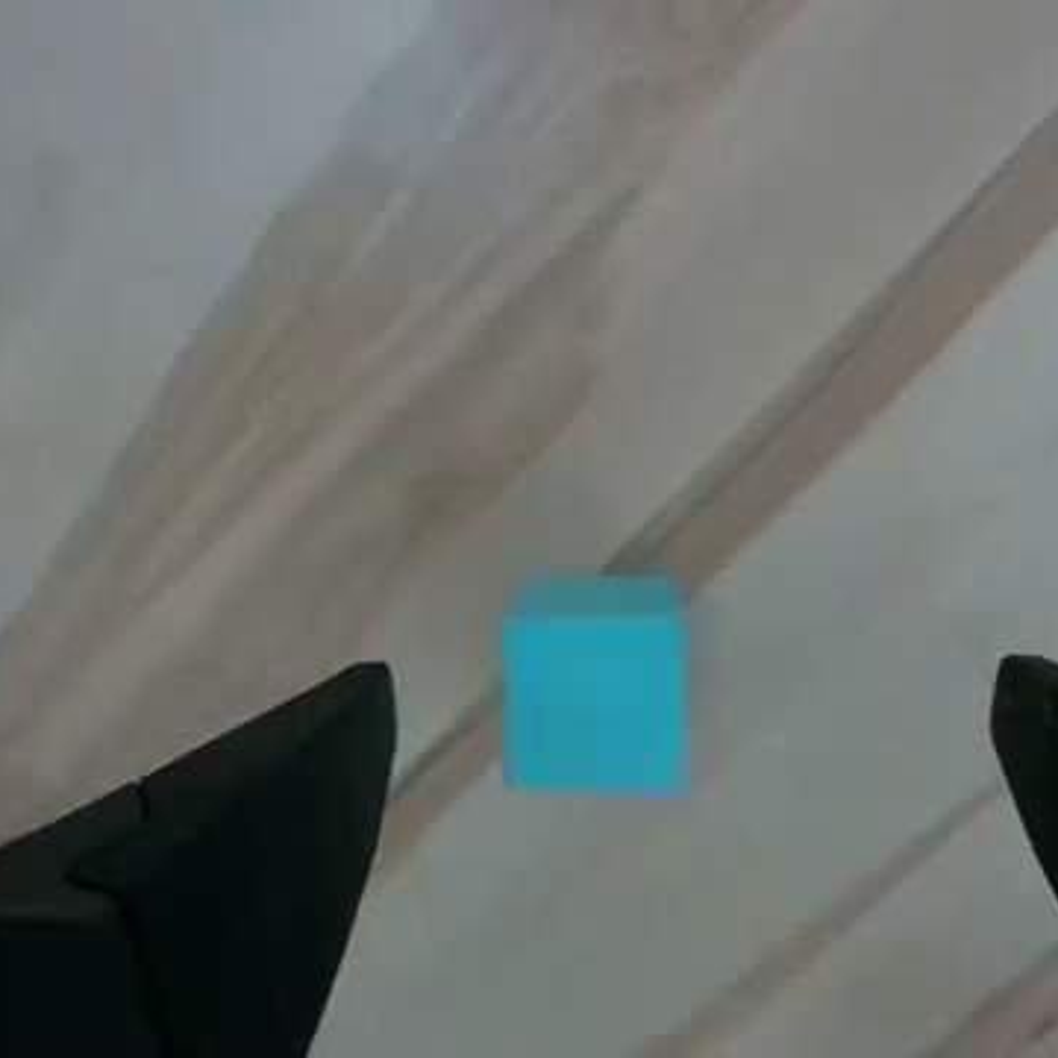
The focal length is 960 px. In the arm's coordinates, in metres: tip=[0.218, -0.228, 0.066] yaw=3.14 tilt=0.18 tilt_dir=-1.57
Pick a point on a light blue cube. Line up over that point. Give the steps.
Light blue cube: pixel (598, 686)
Spot straight below the gripper: (670, 613)
Gap right in the picture ≈ -0.012 m
Gap up in the picture ≈ -0.012 m
Picture right, in the arm's axes = (cos(yaw), sin(yaw)) = (cos(3.14), sin(3.14)) = (-1.000, 0.002)
Picture up, in the arm's axes = (-sin(yaw), cos(yaw)) = (-0.002, -1.000)
Move = gap right × picture right + gap up × picture up = -0.012 × (-1.000, 0.002) + (-0.012) × (-0.002, -1.000) = (0.012, 0.012) m
New position = tip + move = (0.218, -0.228) + (0.012, 0.012) = (0.230, -0.216) m
Length of the move = √(0.012² + 0.012²) = 0.017 m
Already lined up (within 0.02 m)? 0.017 < 0.02, so yes
